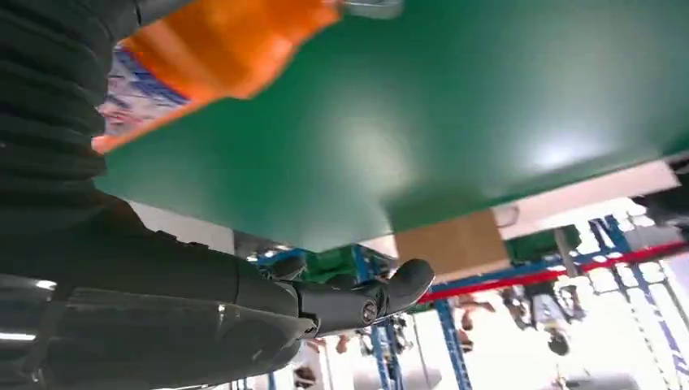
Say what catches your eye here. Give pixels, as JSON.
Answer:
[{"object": "bottle", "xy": [211, 49]}]

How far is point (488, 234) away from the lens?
0.69 m

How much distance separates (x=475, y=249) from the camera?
693 millimetres

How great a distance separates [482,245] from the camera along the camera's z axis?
2.267 ft

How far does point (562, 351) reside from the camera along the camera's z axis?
3.53 metres
